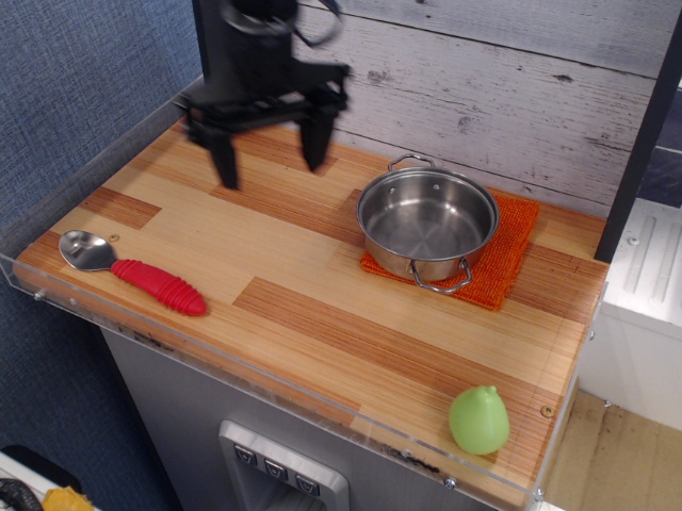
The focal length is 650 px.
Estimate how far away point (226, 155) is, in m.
0.385
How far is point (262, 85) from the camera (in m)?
0.362
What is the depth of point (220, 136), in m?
0.373
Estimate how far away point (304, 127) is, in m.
0.418
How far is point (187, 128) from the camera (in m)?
0.375
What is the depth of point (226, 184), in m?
0.402
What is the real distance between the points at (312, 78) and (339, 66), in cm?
2.1
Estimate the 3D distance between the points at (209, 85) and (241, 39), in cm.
4.3
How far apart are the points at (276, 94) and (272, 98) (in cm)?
0.4
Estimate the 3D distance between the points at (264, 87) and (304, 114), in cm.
3.8
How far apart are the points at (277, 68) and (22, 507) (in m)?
0.246
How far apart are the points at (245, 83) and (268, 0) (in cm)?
5.1
